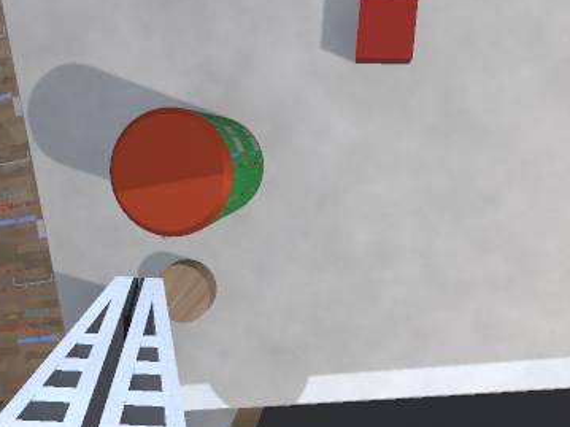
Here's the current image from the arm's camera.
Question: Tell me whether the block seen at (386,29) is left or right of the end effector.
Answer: Pretty sure it's right.

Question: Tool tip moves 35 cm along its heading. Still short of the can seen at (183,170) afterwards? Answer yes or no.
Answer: No

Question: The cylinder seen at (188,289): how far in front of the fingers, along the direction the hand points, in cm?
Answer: Roughly 20.9 cm ahead of the tips.

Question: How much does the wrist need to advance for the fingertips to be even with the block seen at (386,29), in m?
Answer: Roughly 0.245 m ahead of the tips.

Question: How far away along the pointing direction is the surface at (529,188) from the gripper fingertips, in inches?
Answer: The surface at (529,188) is 8.3 in ahead.

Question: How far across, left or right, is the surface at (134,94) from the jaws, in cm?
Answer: It's 5.6 cm to the left.

